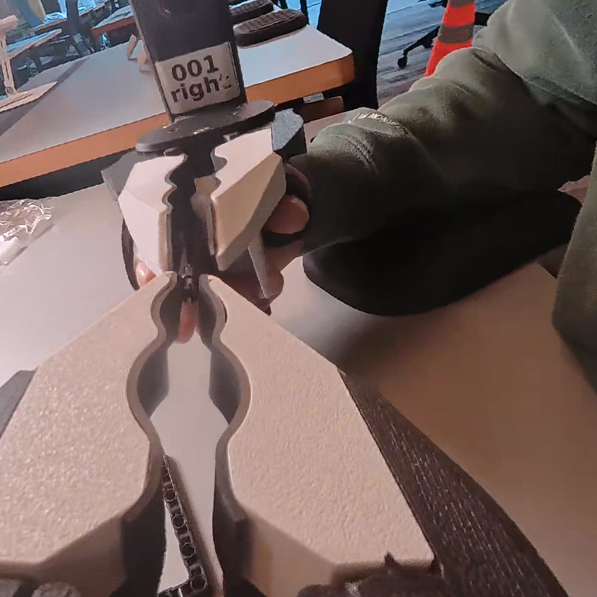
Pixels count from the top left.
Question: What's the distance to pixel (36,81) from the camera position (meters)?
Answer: 1.375 meters

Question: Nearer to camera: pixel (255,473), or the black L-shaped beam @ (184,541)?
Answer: Pixel (255,473)

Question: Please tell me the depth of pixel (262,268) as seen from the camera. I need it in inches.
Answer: 8.1 inches

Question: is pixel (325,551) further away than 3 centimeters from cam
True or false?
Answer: True

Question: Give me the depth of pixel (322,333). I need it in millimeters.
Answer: 340 millimeters

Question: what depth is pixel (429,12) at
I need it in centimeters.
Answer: 410.5 centimeters

